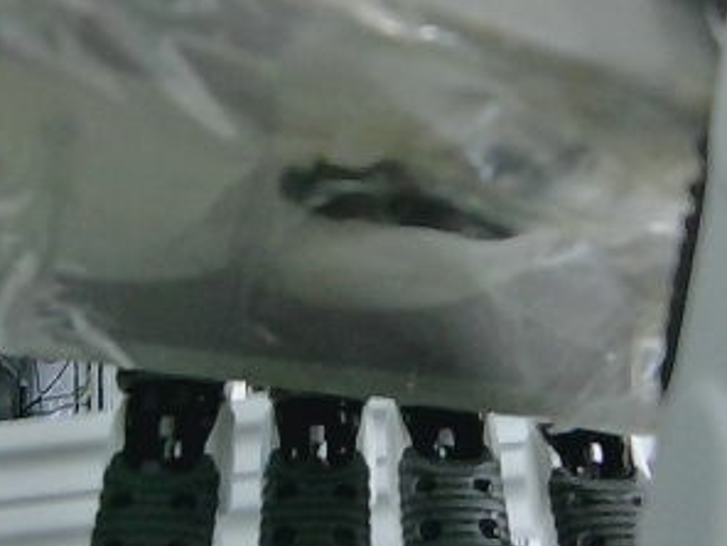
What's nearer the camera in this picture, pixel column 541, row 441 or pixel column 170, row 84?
pixel column 170, row 84

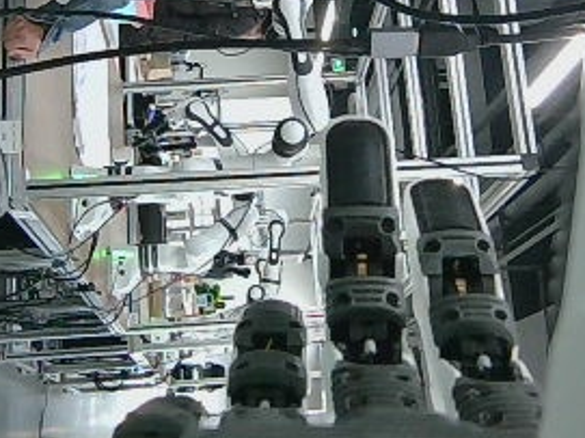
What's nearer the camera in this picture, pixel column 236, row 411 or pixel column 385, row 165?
pixel column 236, row 411

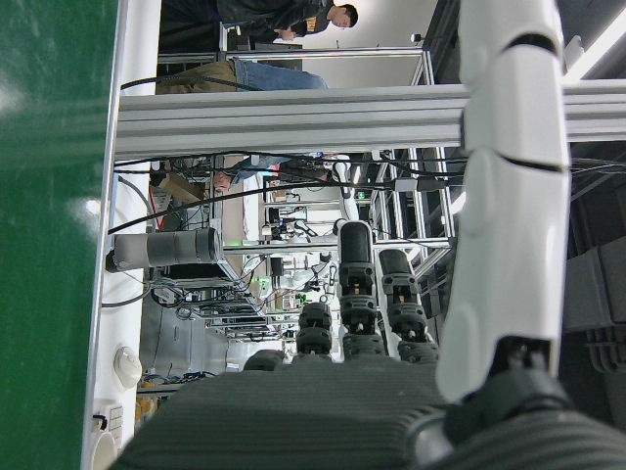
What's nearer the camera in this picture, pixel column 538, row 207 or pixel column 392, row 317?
pixel column 538, row 207

